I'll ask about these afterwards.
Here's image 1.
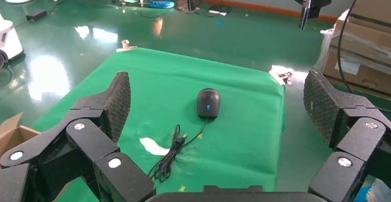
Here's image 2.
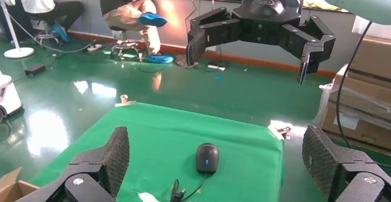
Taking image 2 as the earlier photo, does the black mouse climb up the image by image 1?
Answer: yes
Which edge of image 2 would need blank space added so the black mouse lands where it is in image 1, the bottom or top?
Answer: bottom
